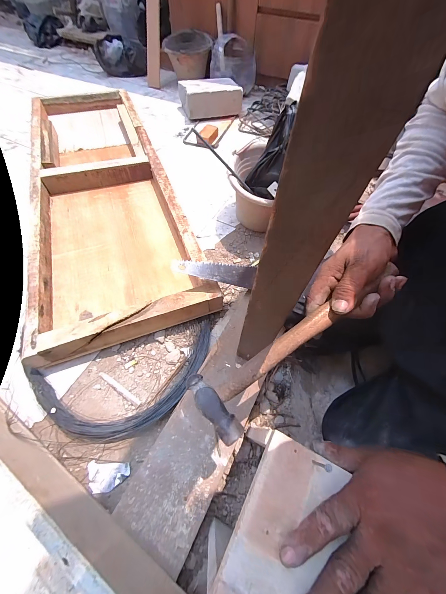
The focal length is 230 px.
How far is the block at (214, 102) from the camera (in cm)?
112.8
